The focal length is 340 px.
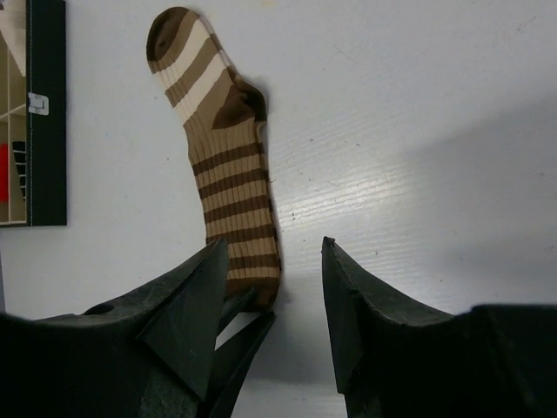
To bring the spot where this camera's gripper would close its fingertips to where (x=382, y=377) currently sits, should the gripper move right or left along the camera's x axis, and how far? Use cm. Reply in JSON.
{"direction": "right", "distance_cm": 2.2}

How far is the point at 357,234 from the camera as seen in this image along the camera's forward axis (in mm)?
253

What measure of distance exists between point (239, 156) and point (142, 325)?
25.0 cm

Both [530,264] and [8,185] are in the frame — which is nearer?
[530,264]

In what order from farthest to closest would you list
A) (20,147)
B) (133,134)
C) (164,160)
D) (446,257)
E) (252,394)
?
(20,147)
(133,134)
(164,160)
(252,394)
(446,257)

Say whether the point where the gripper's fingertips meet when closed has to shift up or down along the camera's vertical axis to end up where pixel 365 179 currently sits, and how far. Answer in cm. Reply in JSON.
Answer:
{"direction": "up", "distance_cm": 3.9}

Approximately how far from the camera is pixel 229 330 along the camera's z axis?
31.1 centimetres

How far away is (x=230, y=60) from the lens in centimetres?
32.4

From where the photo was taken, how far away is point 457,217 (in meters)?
0.217

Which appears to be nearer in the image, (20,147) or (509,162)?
(509,162)

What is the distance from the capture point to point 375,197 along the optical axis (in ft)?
0.805

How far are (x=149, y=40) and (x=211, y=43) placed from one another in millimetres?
91

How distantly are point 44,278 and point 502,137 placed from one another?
622mm

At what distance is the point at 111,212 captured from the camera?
0.429 metres

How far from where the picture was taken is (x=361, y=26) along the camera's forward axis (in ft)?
0.830

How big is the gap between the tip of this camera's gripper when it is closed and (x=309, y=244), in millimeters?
128

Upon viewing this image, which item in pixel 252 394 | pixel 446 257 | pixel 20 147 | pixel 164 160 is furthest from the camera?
pixel 20 147

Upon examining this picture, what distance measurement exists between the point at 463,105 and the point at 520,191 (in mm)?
63

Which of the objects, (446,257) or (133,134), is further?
(133,134)

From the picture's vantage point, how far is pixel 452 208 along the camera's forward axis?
0.716 ft

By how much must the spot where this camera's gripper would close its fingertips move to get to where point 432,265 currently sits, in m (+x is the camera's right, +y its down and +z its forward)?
(0.102, 0.020, 0.075)

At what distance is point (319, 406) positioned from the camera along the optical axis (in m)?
0.267

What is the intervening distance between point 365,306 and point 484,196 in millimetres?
168

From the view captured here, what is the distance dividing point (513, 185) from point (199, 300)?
7.58 inches

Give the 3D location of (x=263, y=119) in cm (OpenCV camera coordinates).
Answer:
(-1.9, -7.6, 29.5)

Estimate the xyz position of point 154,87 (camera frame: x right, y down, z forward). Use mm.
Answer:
(-149, -136, 387)

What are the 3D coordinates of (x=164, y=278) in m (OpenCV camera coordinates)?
(-0.036, 0.021, 0.101)
